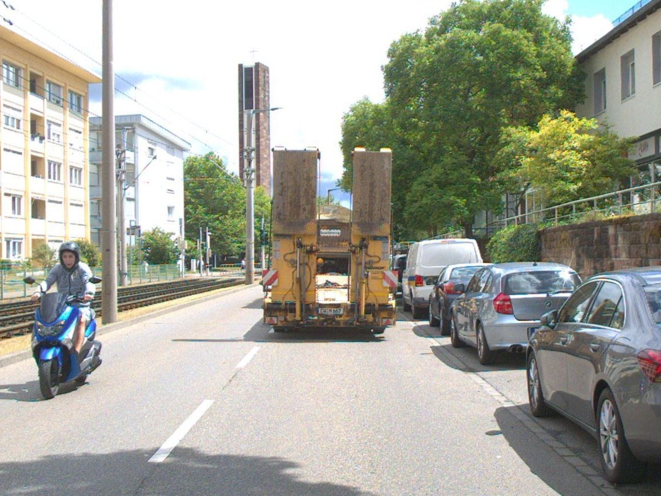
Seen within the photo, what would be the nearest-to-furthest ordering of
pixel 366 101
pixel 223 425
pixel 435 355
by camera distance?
pixel 223 425, pixel 435 355, pixel 366 101

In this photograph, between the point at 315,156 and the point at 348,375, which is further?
the point at 315,156

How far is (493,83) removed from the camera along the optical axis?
27.8 metres

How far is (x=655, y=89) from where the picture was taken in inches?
947

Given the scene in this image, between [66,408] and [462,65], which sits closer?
[66,408]

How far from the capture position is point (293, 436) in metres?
7.99

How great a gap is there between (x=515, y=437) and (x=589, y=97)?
921 inches

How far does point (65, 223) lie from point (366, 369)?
2219 inches

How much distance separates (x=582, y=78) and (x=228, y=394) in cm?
2170

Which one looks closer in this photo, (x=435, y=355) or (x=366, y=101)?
(x=435, y=355)

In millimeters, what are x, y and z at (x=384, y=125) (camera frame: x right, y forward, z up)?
(1842, 31215, 3957)

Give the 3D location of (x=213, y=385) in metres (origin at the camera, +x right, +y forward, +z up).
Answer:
(-1.40, 11.01, -1.57)

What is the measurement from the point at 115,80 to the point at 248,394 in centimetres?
1310

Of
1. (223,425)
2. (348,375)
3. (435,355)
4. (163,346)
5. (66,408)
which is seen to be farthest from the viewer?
(163,346)

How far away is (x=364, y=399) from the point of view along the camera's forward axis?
1028 cm

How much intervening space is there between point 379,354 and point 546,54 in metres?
16.5

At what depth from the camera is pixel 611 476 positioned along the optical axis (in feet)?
21.5

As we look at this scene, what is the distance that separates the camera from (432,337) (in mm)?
18280

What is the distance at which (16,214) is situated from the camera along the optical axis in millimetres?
58881

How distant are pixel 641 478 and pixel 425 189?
21.8 m

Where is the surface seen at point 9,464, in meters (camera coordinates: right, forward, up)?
(-2.39, 6.86, -1.54)

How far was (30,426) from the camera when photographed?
846 cm

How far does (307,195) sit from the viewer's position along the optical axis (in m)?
16.9
